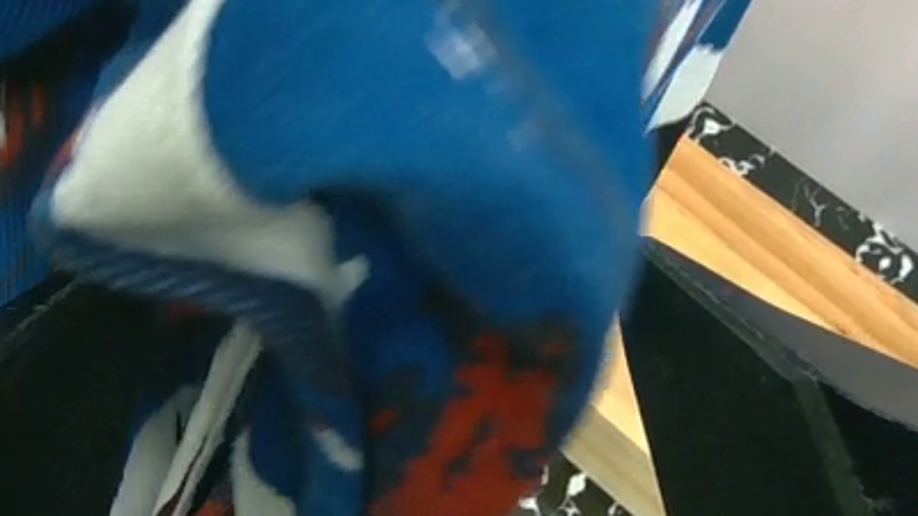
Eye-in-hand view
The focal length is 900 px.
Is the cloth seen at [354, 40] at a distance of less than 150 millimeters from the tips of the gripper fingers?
Yes
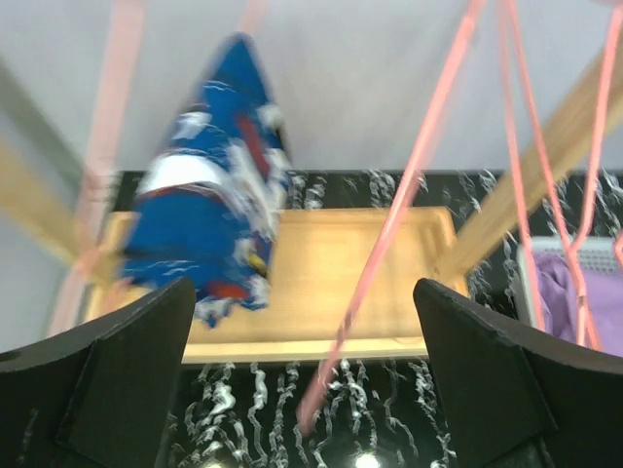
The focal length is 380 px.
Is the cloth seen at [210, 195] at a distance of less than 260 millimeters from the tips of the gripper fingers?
Yes
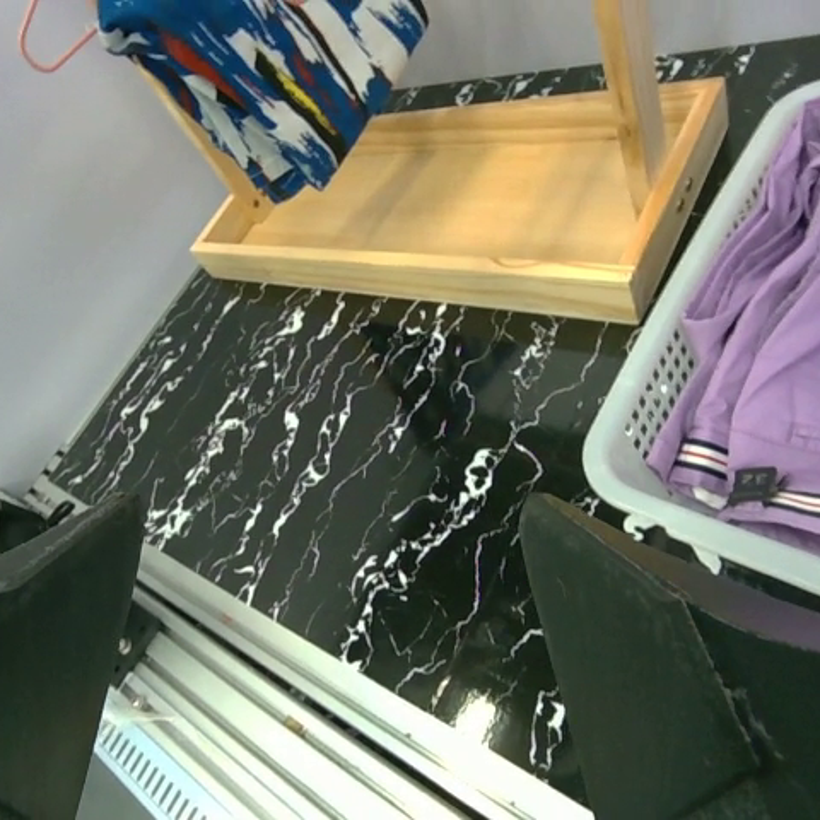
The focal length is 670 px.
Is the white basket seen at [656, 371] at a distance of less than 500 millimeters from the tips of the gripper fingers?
Yes
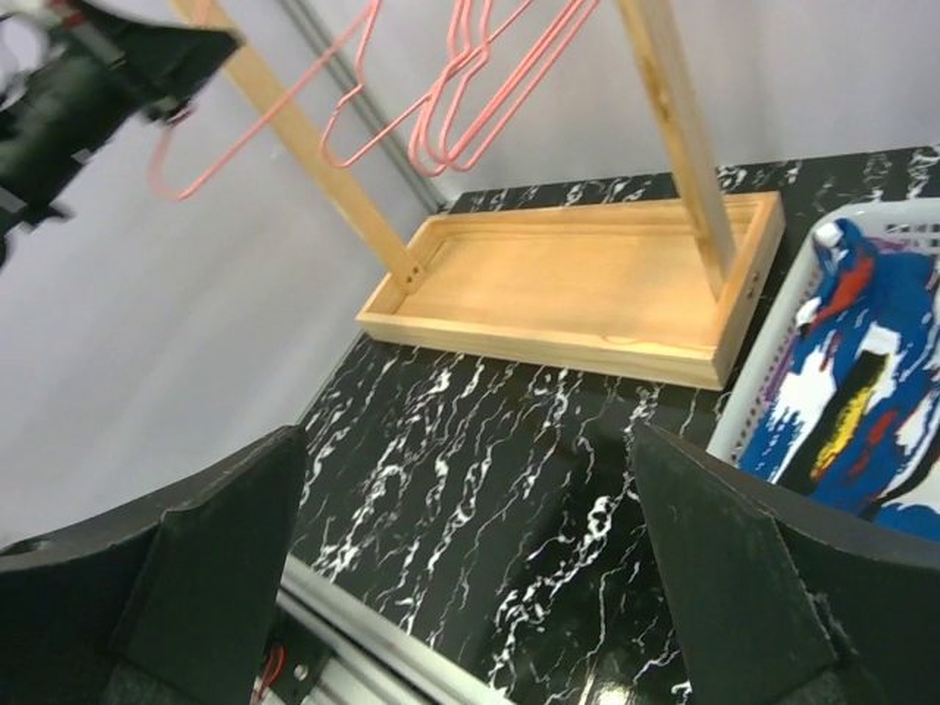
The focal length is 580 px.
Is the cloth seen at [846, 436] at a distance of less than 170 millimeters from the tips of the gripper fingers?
No
